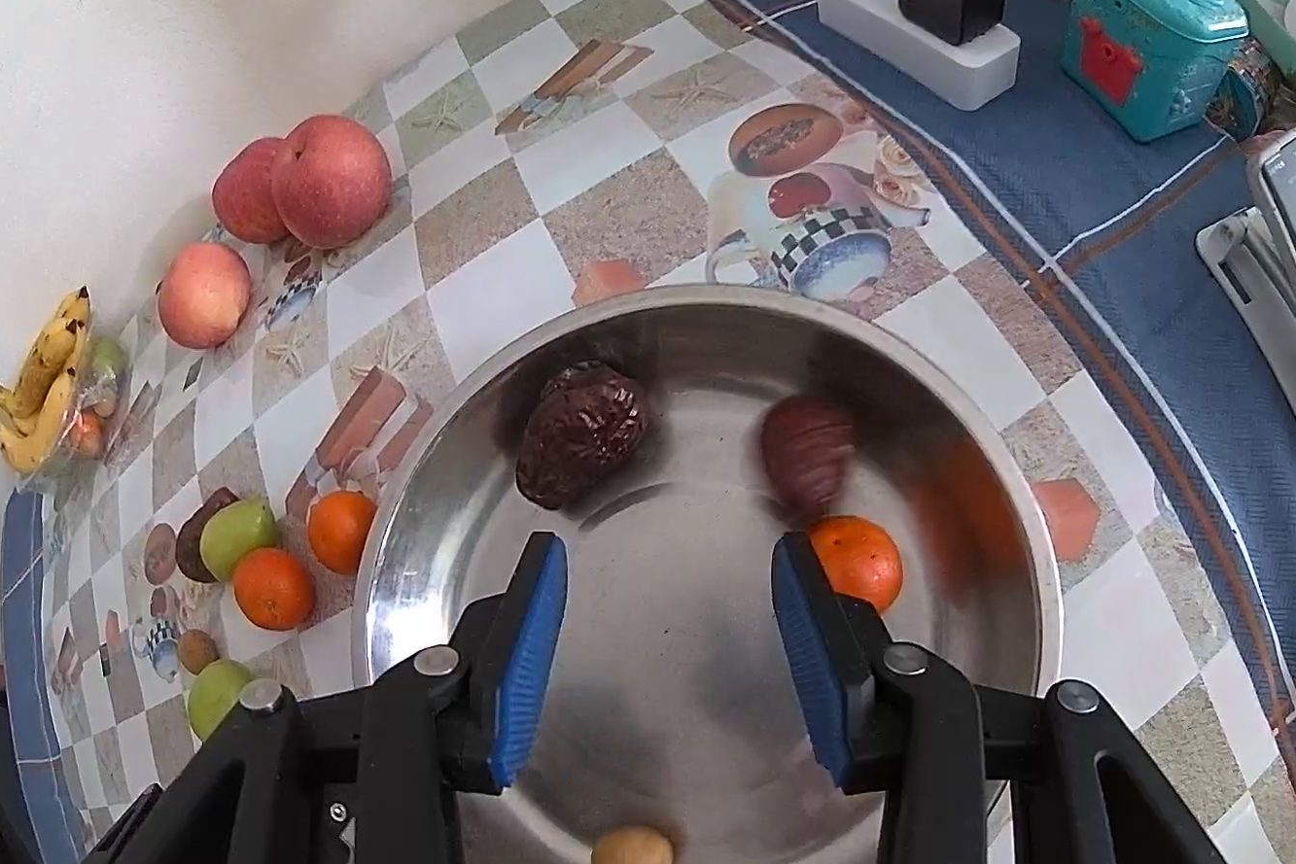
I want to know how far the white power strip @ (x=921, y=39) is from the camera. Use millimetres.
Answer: 235 mm
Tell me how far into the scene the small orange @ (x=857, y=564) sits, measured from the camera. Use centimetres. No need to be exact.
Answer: 16 cm
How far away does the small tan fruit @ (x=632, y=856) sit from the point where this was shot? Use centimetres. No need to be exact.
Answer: 15 cm
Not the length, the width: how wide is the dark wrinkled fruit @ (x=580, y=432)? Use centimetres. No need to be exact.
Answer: 4 cm
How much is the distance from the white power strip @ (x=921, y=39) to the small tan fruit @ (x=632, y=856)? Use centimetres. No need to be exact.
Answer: 36 cm
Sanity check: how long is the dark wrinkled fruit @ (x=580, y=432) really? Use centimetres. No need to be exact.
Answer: 6 cm
